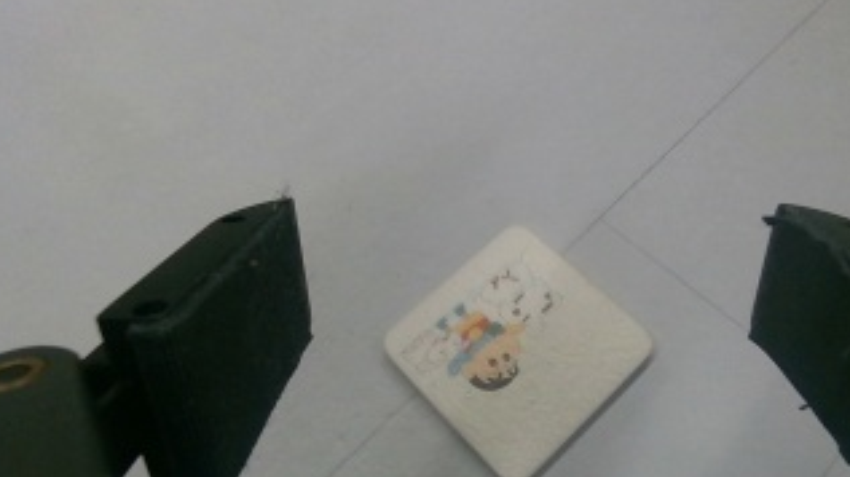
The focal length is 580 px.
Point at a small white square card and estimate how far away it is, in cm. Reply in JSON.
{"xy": [521, 355], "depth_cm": 16.2}
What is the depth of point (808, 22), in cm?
20.8
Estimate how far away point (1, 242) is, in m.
0.20
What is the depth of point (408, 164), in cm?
19.9
